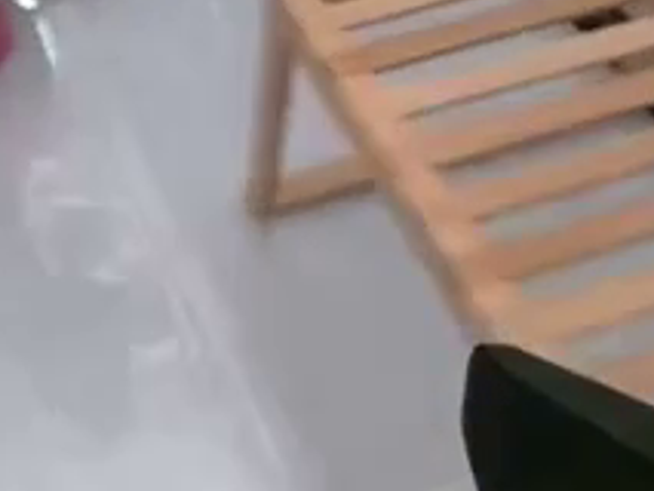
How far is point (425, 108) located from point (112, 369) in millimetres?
215

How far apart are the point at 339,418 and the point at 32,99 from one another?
11.00 inches

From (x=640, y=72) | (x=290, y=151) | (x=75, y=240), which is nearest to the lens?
(x=640, y=72)

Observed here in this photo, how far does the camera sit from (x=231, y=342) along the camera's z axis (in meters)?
0.538

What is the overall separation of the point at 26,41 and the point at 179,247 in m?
0.196

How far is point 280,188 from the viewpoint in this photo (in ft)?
1.929

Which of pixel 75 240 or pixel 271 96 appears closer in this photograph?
pixel 271 96

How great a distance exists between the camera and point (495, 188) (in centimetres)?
40.1

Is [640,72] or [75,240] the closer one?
[640,72]

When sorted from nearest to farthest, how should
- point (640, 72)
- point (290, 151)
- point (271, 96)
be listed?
point (640, 72), point (271, 96), point (290, 151)

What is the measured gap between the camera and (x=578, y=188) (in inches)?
15.96

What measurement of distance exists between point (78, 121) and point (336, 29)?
0.760ft

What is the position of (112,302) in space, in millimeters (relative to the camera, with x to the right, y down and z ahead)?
(-118, 31, 540)

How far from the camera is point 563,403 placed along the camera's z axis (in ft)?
0.315

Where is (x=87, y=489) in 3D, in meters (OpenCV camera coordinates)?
(-0.117, 0.120, 0.478)

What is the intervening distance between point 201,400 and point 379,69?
0.195 meters

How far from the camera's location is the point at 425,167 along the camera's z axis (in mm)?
403

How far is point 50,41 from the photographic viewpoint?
2.121 ft

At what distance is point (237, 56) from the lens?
2.158 feet

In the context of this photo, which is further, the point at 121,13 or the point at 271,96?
the point at 121,13

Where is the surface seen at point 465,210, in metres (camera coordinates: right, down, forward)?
(0.048, -0.013, 0.394)

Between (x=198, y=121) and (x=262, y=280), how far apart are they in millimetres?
122

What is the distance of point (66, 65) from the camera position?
63.6cm
